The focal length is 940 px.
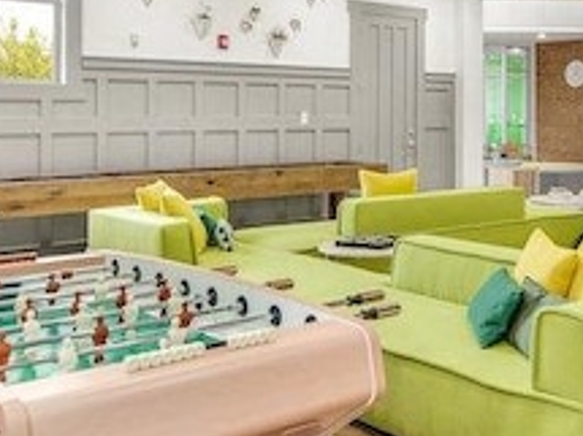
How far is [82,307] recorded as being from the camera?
2684mm

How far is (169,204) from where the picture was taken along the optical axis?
576cm

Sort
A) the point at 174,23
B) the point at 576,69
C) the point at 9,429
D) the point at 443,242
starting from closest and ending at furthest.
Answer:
the point at 9,429
the point at 443,242
the point at 174,23
the point at 576,69

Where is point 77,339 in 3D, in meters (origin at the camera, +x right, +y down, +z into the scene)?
(-0.49, 0.29, 2.31)

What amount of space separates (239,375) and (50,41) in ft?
21.2

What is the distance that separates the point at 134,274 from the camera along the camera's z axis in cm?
313

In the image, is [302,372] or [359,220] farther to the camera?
[359,220]

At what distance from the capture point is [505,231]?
6731 millimetres

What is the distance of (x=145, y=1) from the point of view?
8.12m

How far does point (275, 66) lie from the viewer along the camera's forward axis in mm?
8910

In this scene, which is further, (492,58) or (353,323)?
(492,58)

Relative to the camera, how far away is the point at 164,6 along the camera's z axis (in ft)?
27.0

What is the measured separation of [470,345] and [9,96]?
5060mm

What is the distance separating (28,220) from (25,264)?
4636mm

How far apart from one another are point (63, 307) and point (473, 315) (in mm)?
1569

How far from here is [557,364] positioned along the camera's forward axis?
292cm

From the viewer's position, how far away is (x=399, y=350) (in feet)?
11.8

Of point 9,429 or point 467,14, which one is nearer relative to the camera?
point 9,429

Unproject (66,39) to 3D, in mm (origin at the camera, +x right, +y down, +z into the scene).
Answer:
(-1734, -1414, 7764)

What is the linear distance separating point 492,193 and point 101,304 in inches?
182

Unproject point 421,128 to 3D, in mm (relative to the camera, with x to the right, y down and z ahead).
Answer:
(1422, -969, 10042)

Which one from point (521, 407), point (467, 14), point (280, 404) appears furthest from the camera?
point (467, 14)

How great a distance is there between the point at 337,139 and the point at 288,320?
23.6 feet
